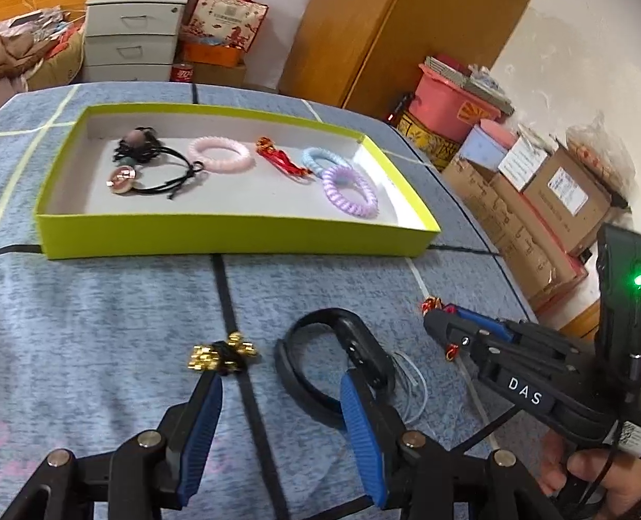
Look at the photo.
The spot at pixel 532,157 is further than the spot at pixel 515,266 by how much? I need it in centimeters.
14.8
Give the depth of the spot at pixel 173,142 relative to the camera. I need it in centimeters.
24.4
For the log: distance between the spot at pixel 532,157 and the spot at pixel 173,142? I need it in centimeters.
96.9
